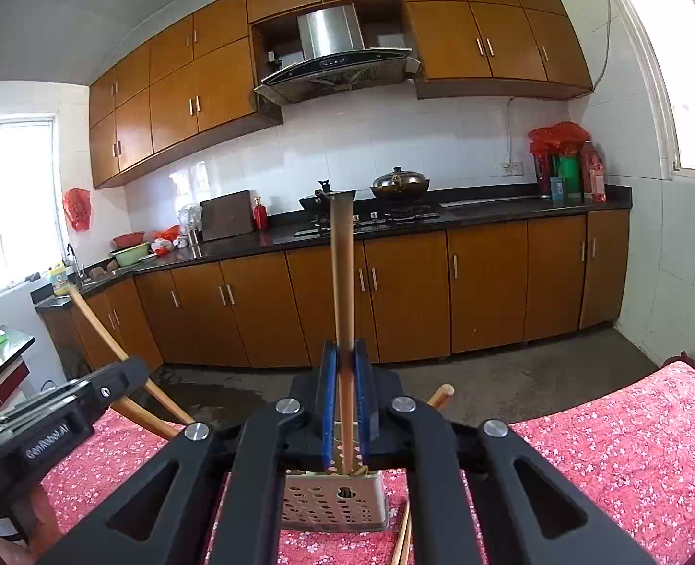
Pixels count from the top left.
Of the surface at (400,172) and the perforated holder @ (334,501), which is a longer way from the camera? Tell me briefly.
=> The surface at (400,172), it's more distant.
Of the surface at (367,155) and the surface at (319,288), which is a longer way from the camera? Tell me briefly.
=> The surface at (367,155), it's more distant.
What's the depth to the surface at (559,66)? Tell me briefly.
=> The camera is 1.03 m from the surface at (559,66).
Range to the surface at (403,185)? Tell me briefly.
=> About 1.40 m from the camera.
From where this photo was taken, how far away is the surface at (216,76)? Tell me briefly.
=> About 1.31 m.
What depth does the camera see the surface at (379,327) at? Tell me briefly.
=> About 1.48 m.
